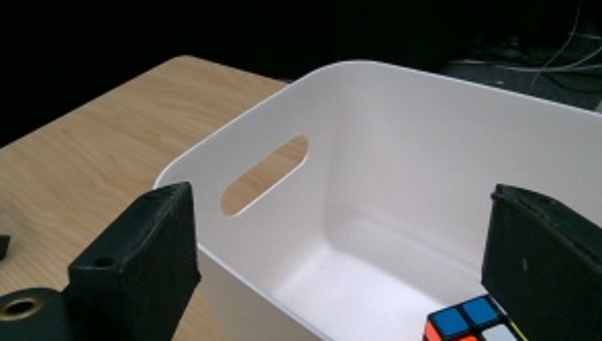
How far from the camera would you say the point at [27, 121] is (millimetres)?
1047 mm
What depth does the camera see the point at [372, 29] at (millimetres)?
1560 mm
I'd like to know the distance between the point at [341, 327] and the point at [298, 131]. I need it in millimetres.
142 mm
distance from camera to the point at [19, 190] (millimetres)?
501 mm
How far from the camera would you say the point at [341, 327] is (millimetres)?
310 mm
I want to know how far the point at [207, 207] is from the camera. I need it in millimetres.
267 mm
